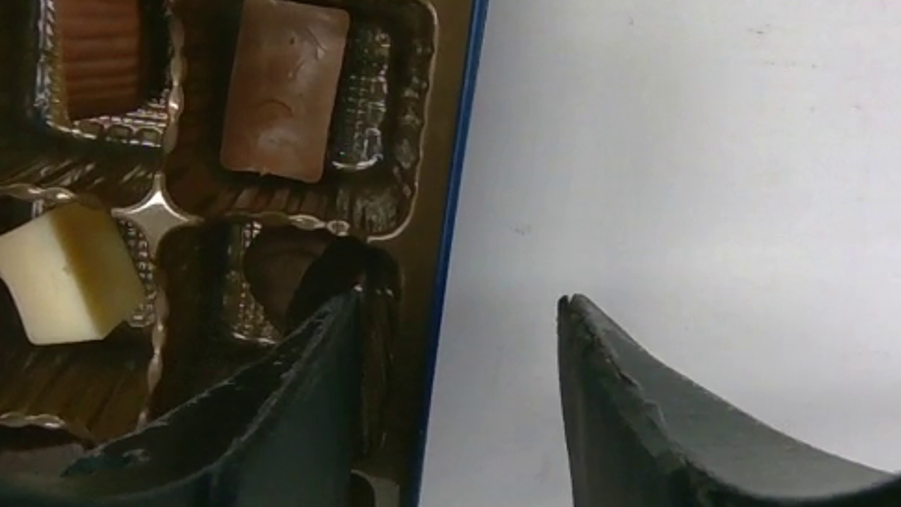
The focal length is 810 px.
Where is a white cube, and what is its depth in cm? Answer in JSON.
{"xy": [62, 264], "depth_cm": 15.3}
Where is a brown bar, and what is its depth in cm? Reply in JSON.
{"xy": [292, 32], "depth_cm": 15.9}
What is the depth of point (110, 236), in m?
0.162
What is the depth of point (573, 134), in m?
0.194
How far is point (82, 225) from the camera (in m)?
0.157
